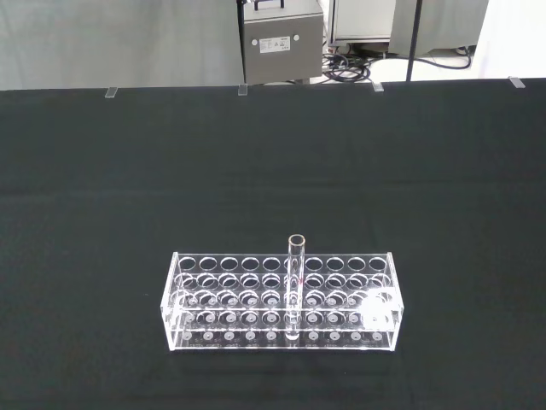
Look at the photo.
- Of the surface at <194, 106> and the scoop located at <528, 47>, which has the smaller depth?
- I don't see any scoop in this image.
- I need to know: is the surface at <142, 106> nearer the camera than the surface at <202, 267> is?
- nope
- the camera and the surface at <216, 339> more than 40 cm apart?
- yep
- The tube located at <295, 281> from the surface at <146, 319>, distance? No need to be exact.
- 20 cm
